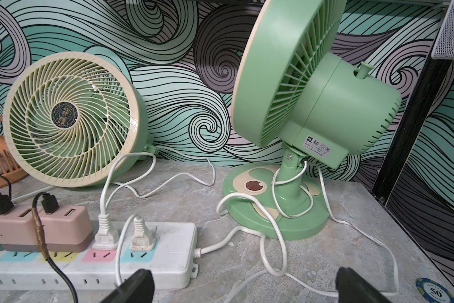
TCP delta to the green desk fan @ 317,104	right by 10.0 cm, then up by 4.5 cm, then forward by 20.4 cm
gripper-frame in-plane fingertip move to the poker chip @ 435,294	right by 26.2 cm, then down by 17.1 cm
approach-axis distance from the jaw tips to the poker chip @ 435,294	10.0 cm
